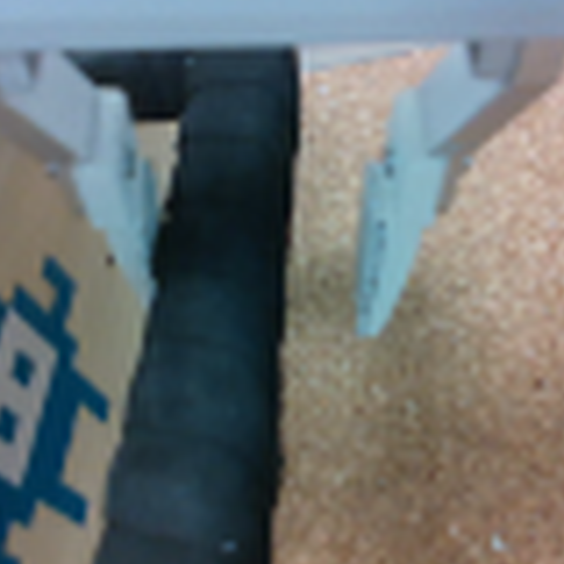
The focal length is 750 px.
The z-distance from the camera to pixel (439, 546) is 25.5 cm.
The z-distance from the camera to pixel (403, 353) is 29.9 cm.
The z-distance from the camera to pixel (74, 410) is 21.7 cm.
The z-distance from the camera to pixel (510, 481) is 25.9 cm.
